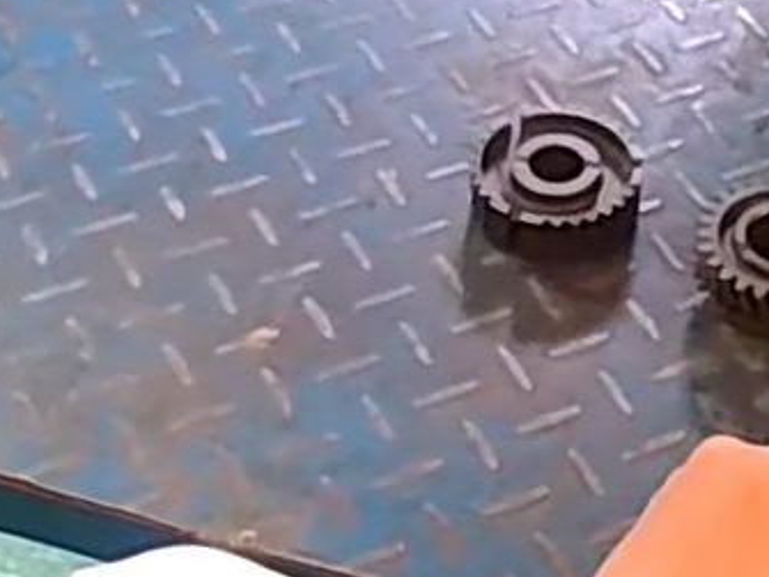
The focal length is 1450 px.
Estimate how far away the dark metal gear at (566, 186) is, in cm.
60.0
